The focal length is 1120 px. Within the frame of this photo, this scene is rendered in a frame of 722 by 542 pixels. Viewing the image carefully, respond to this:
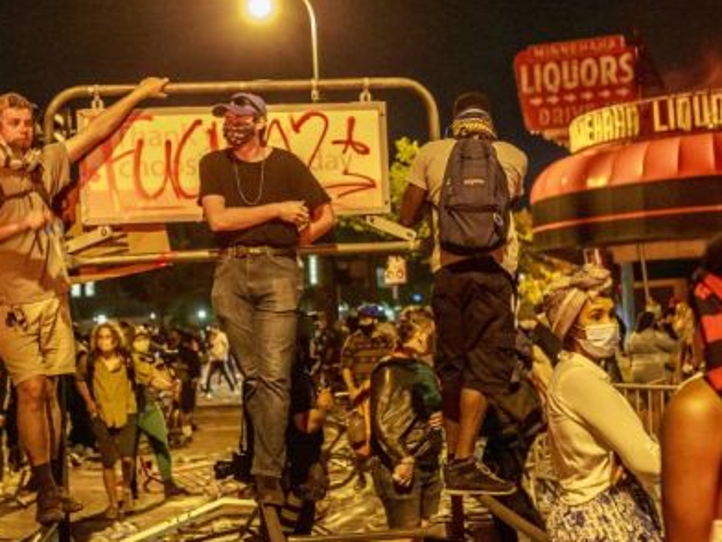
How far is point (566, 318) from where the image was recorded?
493 cm

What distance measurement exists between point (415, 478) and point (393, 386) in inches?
26.0

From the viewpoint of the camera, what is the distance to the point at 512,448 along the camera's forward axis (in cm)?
914

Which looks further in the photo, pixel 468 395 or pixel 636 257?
pixel 636 257

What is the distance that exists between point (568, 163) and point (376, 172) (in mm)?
21219

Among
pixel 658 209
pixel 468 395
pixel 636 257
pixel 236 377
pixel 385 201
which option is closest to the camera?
pixel 468 395

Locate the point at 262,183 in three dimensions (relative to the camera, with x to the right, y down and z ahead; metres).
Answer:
(-0.53, -0.47, 5.95)

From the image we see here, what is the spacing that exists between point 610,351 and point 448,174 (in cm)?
120

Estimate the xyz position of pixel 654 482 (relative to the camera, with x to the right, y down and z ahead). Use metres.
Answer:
(1.15, 0.83, 4.46)

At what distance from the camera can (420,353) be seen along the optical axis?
8.24 meters

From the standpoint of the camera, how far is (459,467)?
5.30 metres

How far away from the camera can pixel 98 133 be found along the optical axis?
5.64m

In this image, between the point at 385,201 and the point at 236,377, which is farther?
the point at 236,377

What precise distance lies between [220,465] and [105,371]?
612 centimetres

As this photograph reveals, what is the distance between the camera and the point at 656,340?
15.3 m

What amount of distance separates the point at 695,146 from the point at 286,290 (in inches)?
810

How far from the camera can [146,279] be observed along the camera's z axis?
6431cm

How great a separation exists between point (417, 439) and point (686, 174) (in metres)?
18.4

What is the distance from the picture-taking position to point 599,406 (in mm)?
4612

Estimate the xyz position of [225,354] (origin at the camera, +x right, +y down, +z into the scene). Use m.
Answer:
(-4.01, 2.48, 33.03)

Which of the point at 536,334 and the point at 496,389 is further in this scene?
the point at 536,334

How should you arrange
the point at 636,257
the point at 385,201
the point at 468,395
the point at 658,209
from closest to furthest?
the point at 468,395, the point at 385,201, the point at 658,209, the point at 636,257

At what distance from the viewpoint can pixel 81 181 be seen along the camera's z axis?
7.61 metres
